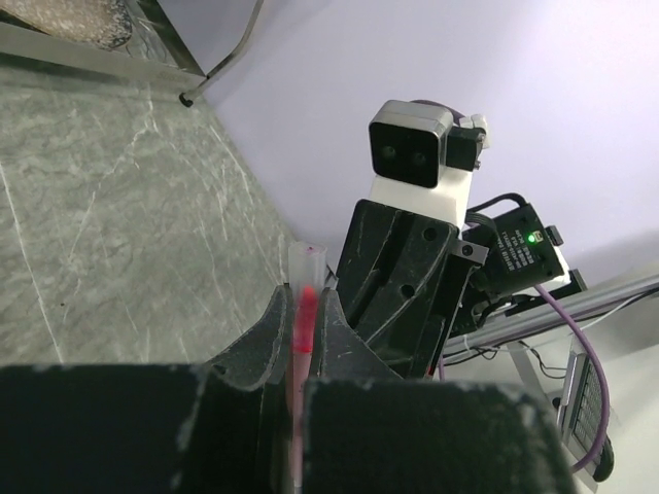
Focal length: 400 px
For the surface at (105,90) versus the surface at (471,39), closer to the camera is the surface at (105,90).
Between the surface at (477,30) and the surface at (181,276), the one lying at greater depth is the surface at (477,30).
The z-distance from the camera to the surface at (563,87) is 0.627 m.
